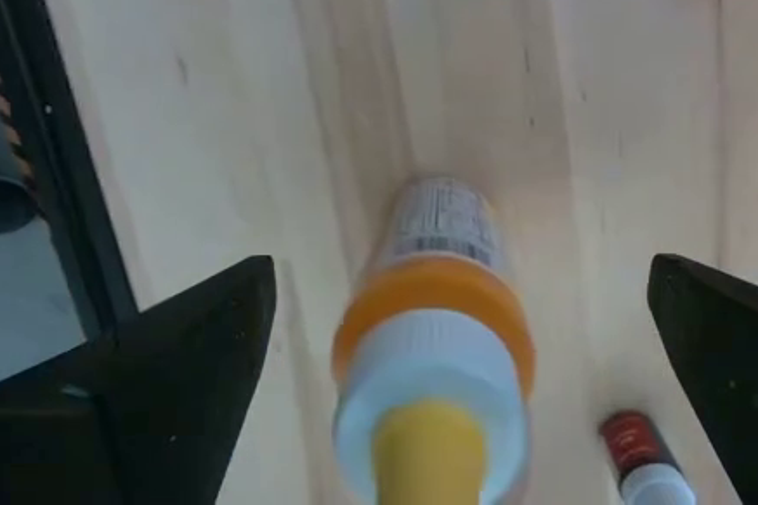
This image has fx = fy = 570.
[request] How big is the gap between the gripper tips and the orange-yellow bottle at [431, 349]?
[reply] Around 0.033 m.
